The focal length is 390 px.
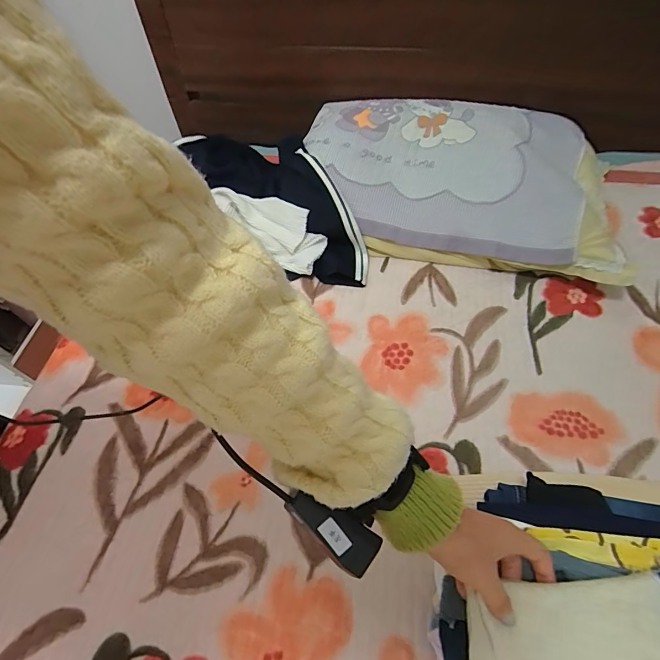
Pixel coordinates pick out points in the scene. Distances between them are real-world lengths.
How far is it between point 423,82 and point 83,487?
1.017m

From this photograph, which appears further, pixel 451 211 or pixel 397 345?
pixel 451 211

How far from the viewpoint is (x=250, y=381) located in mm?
226

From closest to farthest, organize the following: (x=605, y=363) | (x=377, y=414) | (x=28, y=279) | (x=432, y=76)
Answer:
1. (x=28, y=279)
2. (x=377, y=414)
3. (x=605, y=363)
4. (x=432, y=76)

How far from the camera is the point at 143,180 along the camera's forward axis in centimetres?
16.1

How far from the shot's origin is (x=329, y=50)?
31.09 inches

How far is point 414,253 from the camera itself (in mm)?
736

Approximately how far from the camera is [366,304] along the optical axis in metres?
0.696

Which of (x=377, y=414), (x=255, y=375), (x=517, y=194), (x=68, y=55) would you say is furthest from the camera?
(x=517, y=194)

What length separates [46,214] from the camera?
0.141 meters

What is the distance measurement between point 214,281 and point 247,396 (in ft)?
0.234

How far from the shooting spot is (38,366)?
1.031 meters

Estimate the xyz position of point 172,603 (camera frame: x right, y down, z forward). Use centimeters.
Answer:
(-18.1, 31.4, 44.2)

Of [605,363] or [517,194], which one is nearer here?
[605,363]

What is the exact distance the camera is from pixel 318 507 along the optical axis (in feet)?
0.879

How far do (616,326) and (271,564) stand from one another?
0.641 m

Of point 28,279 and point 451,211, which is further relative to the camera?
point 451,211

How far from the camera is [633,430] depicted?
543 millimetres

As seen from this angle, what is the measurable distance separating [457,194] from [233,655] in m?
0.756

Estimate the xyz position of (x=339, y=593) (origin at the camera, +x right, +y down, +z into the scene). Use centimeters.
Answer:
(1.1, 30.7, 44.9)

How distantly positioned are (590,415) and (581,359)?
96 mm

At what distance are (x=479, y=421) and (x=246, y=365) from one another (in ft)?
1.435

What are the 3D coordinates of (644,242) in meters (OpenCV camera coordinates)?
(0.614, -0.170, 0.752)
